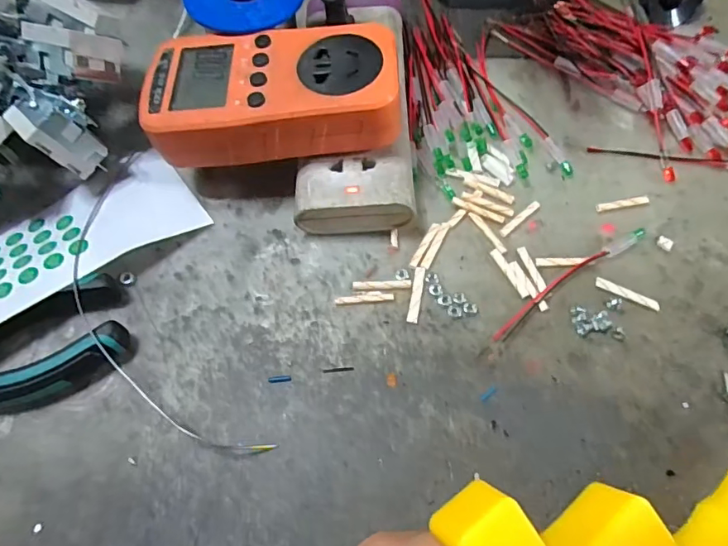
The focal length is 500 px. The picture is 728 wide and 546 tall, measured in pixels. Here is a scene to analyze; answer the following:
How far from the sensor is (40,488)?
0.219m

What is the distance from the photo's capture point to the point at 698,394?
23.4 centimetres

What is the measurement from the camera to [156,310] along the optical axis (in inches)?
10.08

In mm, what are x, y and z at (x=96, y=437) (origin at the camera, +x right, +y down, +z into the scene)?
(-123, 75, 228)

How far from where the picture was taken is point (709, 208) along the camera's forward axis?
282 millimetres

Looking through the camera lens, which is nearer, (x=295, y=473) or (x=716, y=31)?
(x=295, y=473)

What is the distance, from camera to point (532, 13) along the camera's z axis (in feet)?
1.133

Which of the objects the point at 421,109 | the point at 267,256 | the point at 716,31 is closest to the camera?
the point at 267,256

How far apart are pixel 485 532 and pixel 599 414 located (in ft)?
0.382

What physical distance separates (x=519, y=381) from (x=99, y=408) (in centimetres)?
19.9

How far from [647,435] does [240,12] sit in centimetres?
29.4

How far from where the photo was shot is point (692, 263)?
26.5cm

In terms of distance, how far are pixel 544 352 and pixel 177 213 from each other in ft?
0.684

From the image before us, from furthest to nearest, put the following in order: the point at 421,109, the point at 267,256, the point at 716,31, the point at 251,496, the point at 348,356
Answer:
the point at 716,31, the point at 421,109, the point at 267,256, the point at 348,356, the point at 251,496

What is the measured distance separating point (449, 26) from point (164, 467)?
0.322m

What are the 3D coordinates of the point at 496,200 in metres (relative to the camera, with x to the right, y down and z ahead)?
(0.075, -0.041, 0.282)

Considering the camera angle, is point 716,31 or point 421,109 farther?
point 716,31

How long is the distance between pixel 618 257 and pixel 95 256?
27.3 centimetres

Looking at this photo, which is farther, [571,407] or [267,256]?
[267,256]

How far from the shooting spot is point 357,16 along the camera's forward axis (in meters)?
0.315

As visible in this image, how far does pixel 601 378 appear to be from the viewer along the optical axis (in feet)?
0.782

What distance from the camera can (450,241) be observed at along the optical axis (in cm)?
27.4

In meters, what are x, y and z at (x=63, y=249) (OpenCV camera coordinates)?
(-0.154, -0.012, 0.255)
